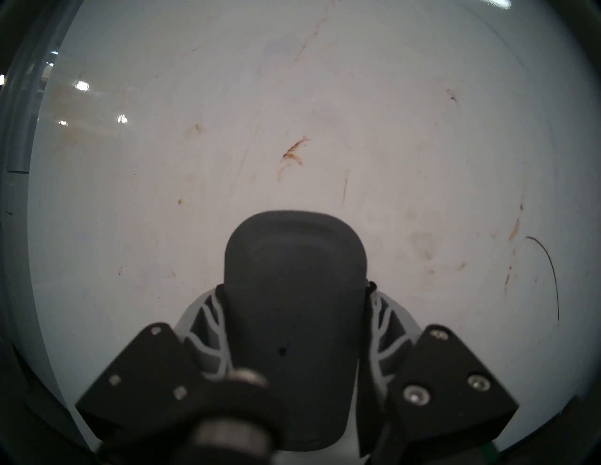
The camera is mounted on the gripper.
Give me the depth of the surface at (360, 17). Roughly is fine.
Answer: 10 cm
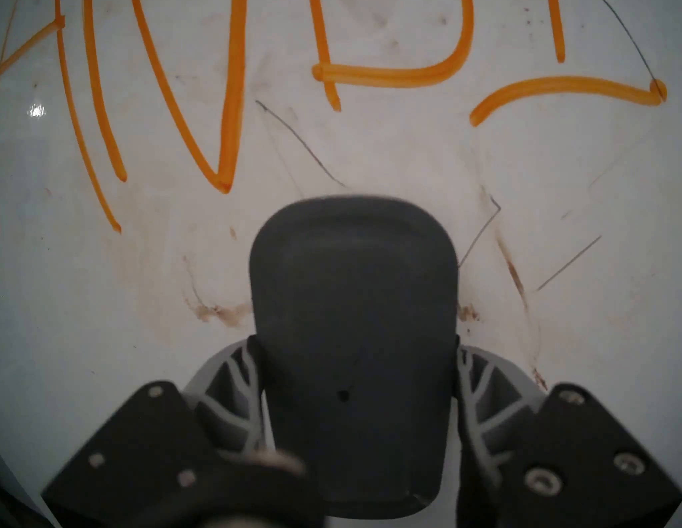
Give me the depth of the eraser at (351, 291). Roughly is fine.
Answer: 9 cm
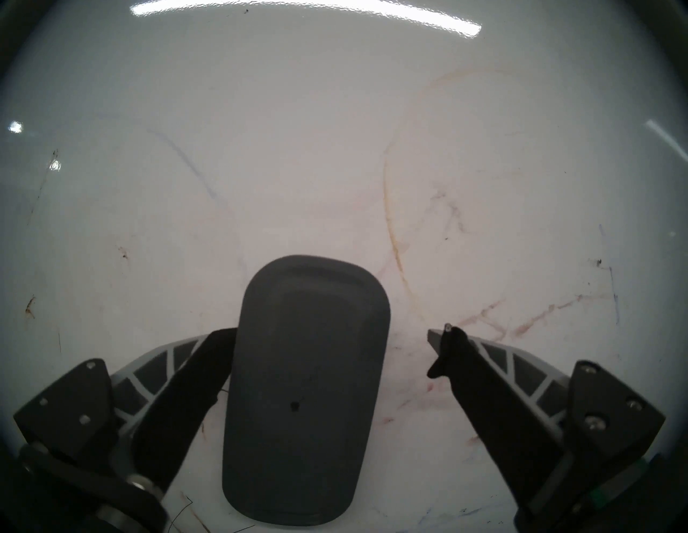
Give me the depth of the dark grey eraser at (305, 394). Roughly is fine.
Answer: 10 cm
